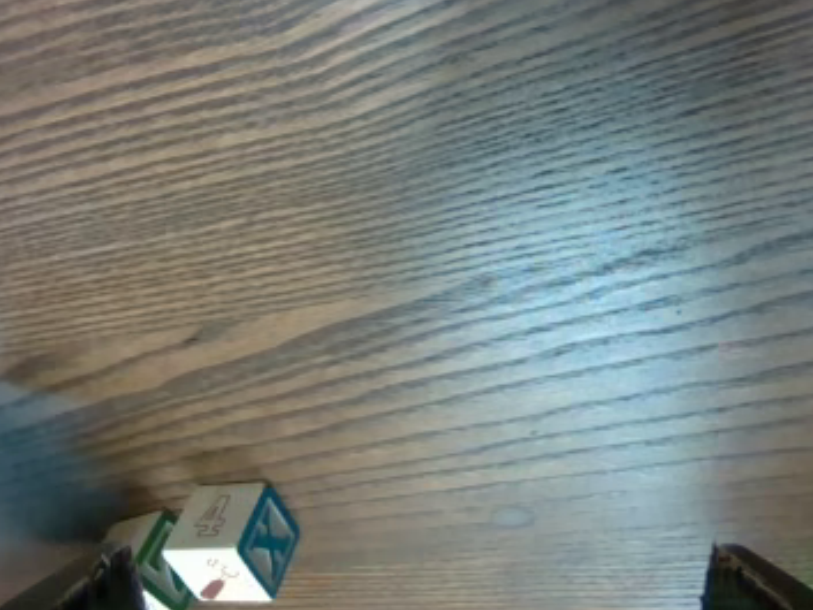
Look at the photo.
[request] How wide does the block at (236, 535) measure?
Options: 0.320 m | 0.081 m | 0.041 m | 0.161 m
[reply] 0.041 m
